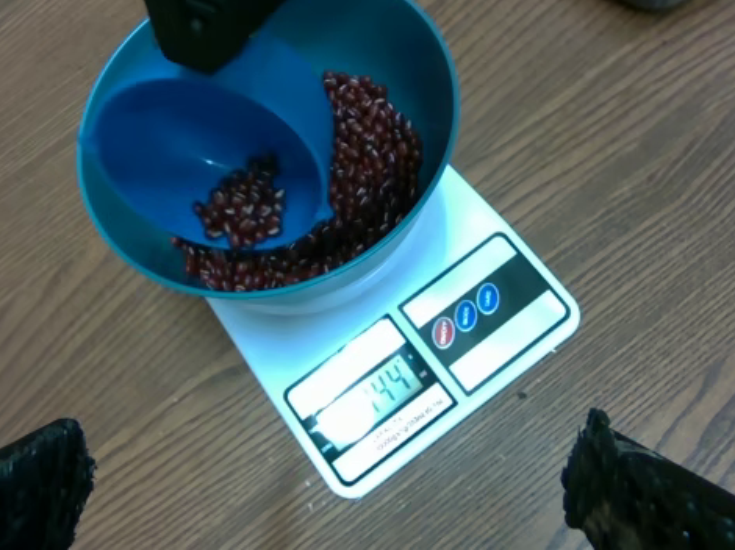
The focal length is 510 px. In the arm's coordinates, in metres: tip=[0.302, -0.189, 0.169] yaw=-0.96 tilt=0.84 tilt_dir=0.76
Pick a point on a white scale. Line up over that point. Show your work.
White scale: at (379, 360)
Going straight down, the gripper lands at: (389, 462)
Gap right in the image ≈ -0.004 m
Gap up in the image ≈ 0.048 m
Image right, in the arm's axes = (cos(yaw), sin(yaw)) = (cos(-0.96), sin(-0.96)) = (0.574, -0.819)
Image up, in the arm's axes = (-sin(yaw), cos(yaw)) = (0.819, 0.574)
Move = gap right · image right + gap up · image up = -0.004 · (0.574, -0.819) + 0.048 · (0.819, 0.574) = (0.037, 0.031) m
Goal = tip + move = (0.302, -0.189) + (0.037, 0.031) = (0.339, -0.158) m
Length of the move = √(0.037² + 0.031²) = 0.048 m
Lined up already (within 0.02 m)? 0.048 ≥ 0.02, so no
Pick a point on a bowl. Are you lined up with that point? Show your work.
Bowl: at (362, 32)
Going straight down, the gripper lands at: (389, 462)
Gap right in the image ≈ -0.006 m
Gap up in the image ≈ 0.203 m
Image right, in the arm's axes = (cos(yaw), sin(yaw)) = (cos(-0.96), sin(-0.96)) = (0.574, -0.819)
Image up, in the arm's axes = (-sin(yaw), cos(yaw)) = (0.819, 0.574)
Move = gap right · image right + gap up · image up = -0.006 · (0.574, -0.819) + 0.203 · (0.819, 0.574) = (0.163, 0.121) m
Goal = tip + move = (0.302, -0.189) + (0.163, 0.121) = (0.465, -0.068) m
Length of the move = √(0.163² + 0.121²) = 0.203 m
Lined up (within 0.02 m)? 0.203 ≥ 0.02, so no
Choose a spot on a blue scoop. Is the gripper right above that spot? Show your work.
Blue scoop: at (196, 117)
Going straight down, the gripper lands at: (389, 462)
Gap right in the image ≈ -0.060 m
Gap up in the image ≈ 0.115 m
Image right, in the arm's axes = (cos(yaw), sin(yaw)) = (cos(-0.96), sin(-0.96)) = (0.574, -0.819)
Image up, in the arm's axes = (-sin(yaw), cos(yaw)) = (0.819, 0.574)
Move = gap right · image right + gap up · image up = -0.060 · (0.574, -0.819) + 0.115 · (0.819, 0.574) = (0.060, 0.115) m
Goal = tip + move = (0.302, -0.189) + (0.060, 0.115) = (0.362, -0.074) m
Length of the move = √(0.060² + 0.115²) = 0.130 m
Lined up (within 0.02 m)? 0.130 ≥ 0.02, so no
